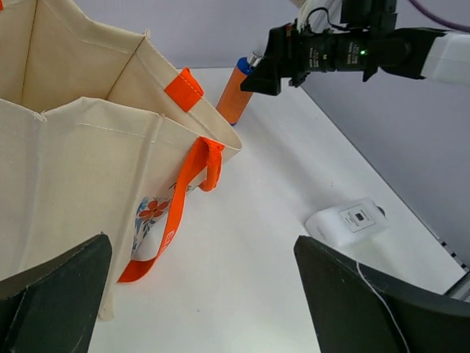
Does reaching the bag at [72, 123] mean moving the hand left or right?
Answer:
Pretty sure it's left.
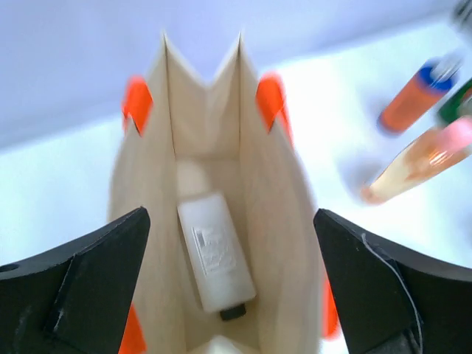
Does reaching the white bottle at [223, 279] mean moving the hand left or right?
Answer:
Pretty sure it's left.
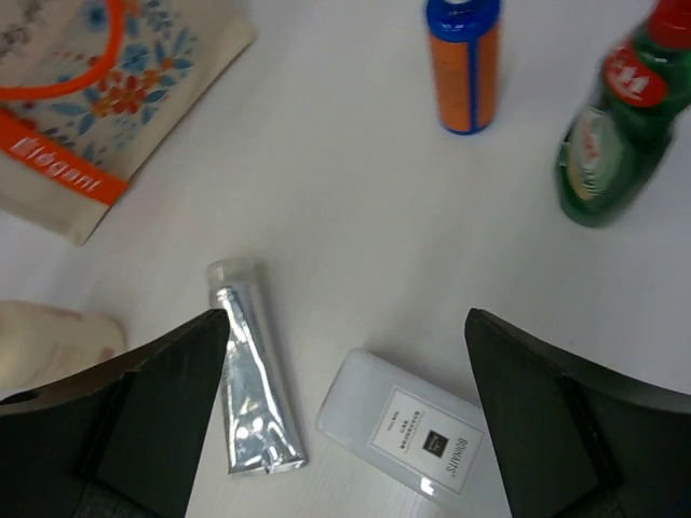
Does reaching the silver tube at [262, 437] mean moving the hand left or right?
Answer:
Pretty sure it's left.
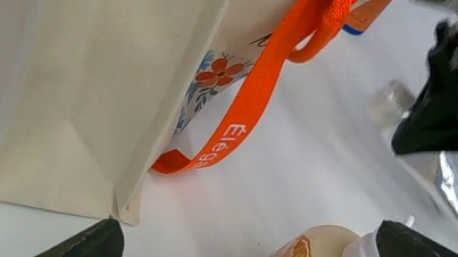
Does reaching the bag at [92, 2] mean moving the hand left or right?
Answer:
Pretty sure it's left.
